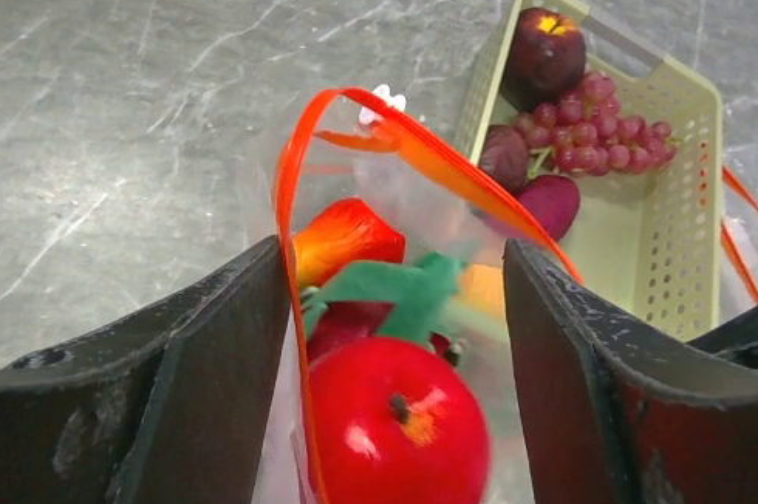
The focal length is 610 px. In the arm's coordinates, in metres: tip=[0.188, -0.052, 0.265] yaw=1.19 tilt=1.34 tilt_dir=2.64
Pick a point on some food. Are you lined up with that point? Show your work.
Food: at (545, 61)
Where the gripper would land, going straight down: (242, 379)
Gap right in the picture ≈ 0.181 m
Gap up in the picture ≈ 0.233 m
Picture right, in the arm's axes = (cos(yaw), sin(yaw)) = (cos(1.19), sin(1.19)) = (0.372, 0.928)
Picture up, in the arm's axes = (-sin(yaw), cos(yaw)) = (-0.928, 0.372)
Move = gap right · picture right + gap up · picture up = 0.181 · (0.372, 0.928) + 0.233 · (-0.928, 0.372) = (-0.149, 0.255) m
Goal = tip + move = (0.188, -0.052) + (-0.149, 0.255) = (0.039, 0.203) m
Length of the move = √((-0.149)² + 0.255²) = 0.295 m
Lined up (within 0.02 m)? 0.295 ≥ 0.02, so no
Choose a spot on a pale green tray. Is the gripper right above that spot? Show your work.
Pale green tray: at (642, 241)
Where the gripper would land, going straight down: (242, 379)
Gap right in the picture ≈ 0.319 m
Gap up in the picture ≈ 0.130 m
Picture right, in the arm's axes = (cos(yaw), sin(yaw)) = (cos(1.19), sin(1.19)) = (0.372, 0.928)
Picture up, in the arm's axes = (-sin(yaw), cos(yaw)) = (-0.928, 0.372)
Move = gap right · picture right + gap up · picture up = 0.319 · (0.372, 0.928) + 0.130 · (-0.928, 0.372) = (-0.002, 0.344) m
Goal = tip + move = (0.188, -0.052) + (-0.002, 0.344) = (0.186, 0.292) m
Length of the move = √((-0.002)² + 0.344²) = 0.344 m
Lined up (within 0.02 m)? 0.344 ≥ 0.02, so no
